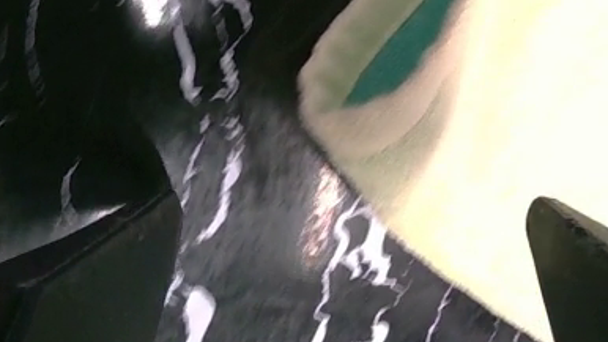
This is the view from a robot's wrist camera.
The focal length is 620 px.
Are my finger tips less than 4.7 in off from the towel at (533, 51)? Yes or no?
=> Yes.
